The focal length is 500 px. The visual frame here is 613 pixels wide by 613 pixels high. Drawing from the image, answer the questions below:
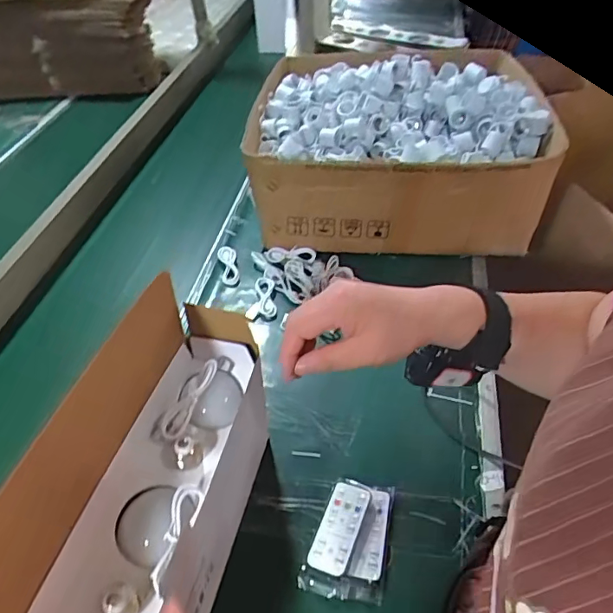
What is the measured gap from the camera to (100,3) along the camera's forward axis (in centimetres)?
109.5

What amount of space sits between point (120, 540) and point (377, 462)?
0.887ft

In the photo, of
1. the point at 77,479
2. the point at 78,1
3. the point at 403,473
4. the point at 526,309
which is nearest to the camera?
the point at 77,479

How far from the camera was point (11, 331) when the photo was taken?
1.139 meters

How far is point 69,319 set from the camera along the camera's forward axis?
125.6 centimetres

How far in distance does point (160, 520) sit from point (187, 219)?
111.1 centimetres

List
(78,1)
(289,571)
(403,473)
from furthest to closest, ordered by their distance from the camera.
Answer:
(78,1), (403,473), (289,571)

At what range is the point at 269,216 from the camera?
74.2cm

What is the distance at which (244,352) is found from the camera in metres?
0.450

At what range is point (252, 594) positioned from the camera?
459mm

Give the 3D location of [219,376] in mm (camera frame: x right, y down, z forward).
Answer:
(-81, 65, 468)

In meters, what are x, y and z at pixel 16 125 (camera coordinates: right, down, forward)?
(-0.649, -0.403, 1.125)

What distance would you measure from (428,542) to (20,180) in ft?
3.272

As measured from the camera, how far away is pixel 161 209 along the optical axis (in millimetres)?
1325

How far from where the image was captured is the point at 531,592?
0.259 metres

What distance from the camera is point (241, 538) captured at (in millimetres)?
487

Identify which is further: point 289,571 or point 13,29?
point 13,29

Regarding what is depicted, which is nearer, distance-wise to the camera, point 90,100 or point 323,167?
point 323,167

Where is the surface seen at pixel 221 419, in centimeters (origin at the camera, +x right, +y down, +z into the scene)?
(-7.6, 10.1, 45.1)

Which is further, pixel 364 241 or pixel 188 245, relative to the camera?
pixel 188 245

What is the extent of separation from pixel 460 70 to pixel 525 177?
272 mm

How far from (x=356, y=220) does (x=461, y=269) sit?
188 mm

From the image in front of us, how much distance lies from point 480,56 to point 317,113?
11.32 inches
